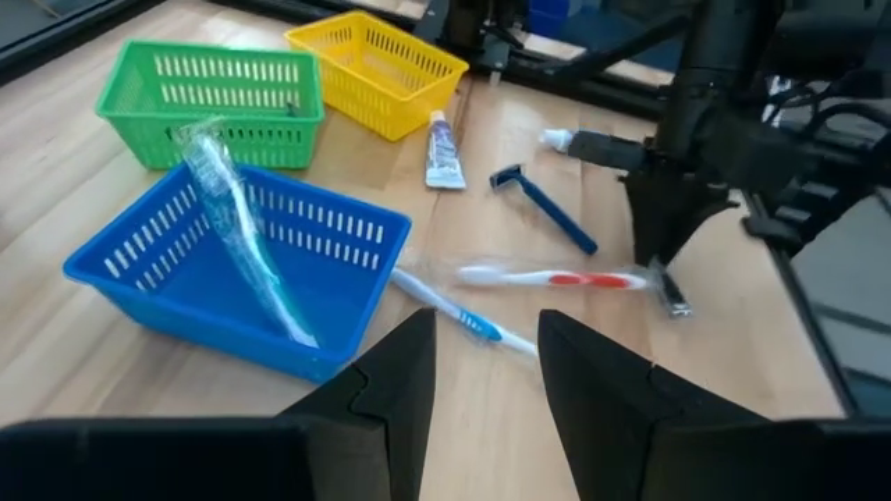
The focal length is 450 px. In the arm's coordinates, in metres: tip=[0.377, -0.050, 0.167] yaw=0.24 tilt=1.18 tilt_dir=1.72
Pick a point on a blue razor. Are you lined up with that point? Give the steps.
Blue razor: pixel (547, 209)
Where the gripper would land, going straight down: below the image
Offset right in the image ~ 0.110 m
Offset up in the image ~ 0.256 m
Image right, in the arm's axes = (cos(yaw), sin(yaw)) = (cos(0.24), sin(0.24)) = (0.971, 0.238)
Image up, in the arm's axes = (-sin(yaw), cos(yaw)) = (-0.238, 0.971)
Move = offset right * image right + offset up * image up = 0.110 * (0.971, 0.238) + 0.256 * (-0.238, 0.971) = (0.046, 0.275) m
New position = tip + move = (0.377, -0.050) + (0.046, 0.275) = (0.423, 0.225) m
Length of the move = sqrt(0.046**2 + 0.275**2) = 0.279 m
Lined up (within 0.02 m)? 0.279 >= 0.02, so no
